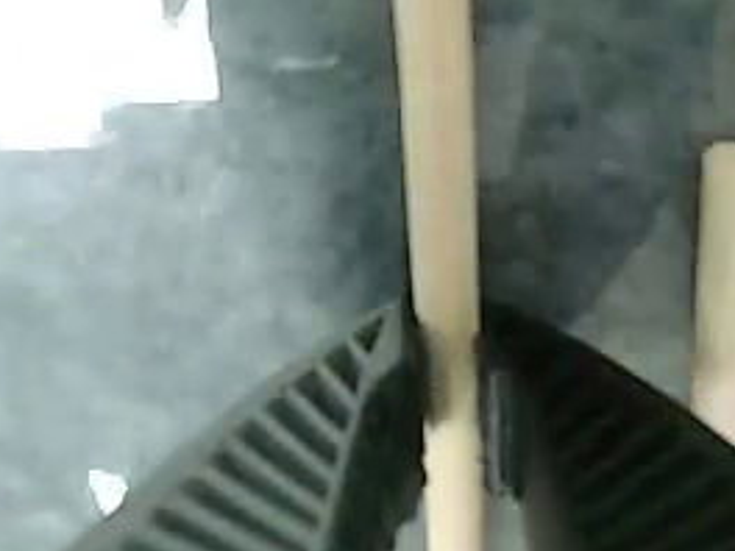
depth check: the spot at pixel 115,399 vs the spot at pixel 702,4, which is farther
The spot at pixel 115,399 is further away.
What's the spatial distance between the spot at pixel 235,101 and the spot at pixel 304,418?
Best guess: 26 mm.
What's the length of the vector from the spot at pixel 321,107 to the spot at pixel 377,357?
Estimated: 22 mm.
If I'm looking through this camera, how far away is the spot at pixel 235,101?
Somewhere near 104 mm.
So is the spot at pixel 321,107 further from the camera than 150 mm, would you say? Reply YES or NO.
NO.
